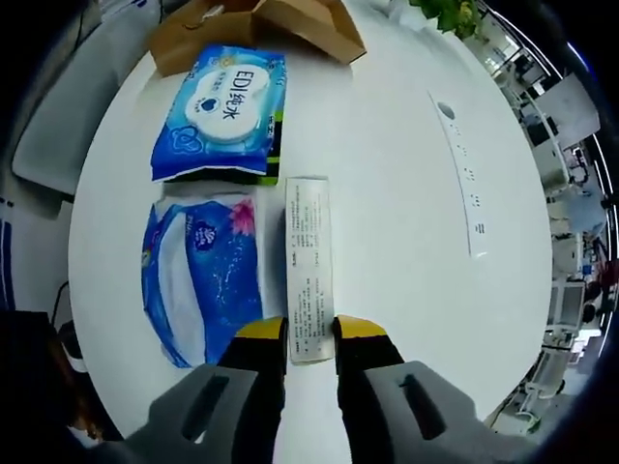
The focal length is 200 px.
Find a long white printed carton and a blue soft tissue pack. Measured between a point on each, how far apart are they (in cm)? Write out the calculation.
Long white printed carton: at (309, 256), depth: about 12.1 cm
Blue soft tissue pack: at (200, 275), depth: about 11.1 cm
Gap across the image: about 6.9 cm
Depth gap = 12.1 - 11.1 = 1.0 cm
Distance = sqrt(gap across the image^2 + depth gap^2) = sqrt(6.9^2 + 1.0^2) = 7.0 cm
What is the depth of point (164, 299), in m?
0.10
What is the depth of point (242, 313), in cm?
11.7
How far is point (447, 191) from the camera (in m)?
0.22
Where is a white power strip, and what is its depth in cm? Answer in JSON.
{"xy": [466, 173], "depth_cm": 23.5}
